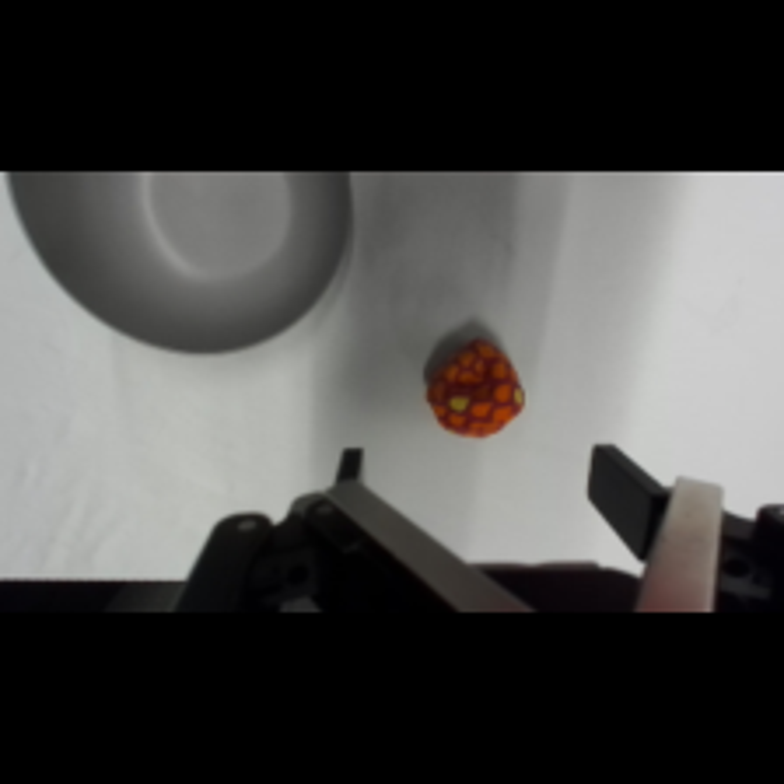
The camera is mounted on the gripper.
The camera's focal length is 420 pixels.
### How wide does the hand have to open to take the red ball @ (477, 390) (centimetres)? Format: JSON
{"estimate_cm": 5.9}

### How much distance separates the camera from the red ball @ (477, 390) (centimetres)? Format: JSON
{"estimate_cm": 27.1}

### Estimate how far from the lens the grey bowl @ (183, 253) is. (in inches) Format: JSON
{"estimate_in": 11.2}

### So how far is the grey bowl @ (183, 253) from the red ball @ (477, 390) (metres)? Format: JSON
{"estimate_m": 0.217}

